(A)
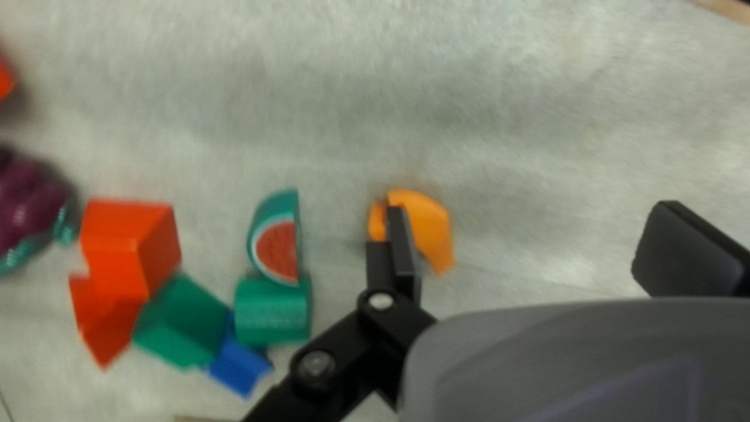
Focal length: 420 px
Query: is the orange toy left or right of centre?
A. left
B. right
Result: A.
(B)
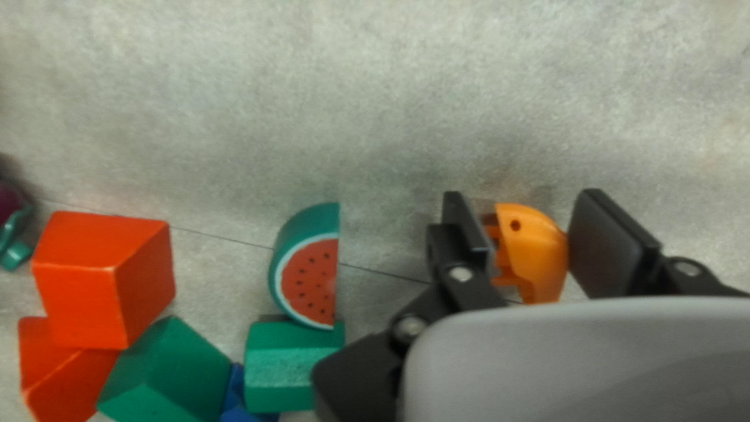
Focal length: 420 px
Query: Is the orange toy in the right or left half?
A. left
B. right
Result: A.
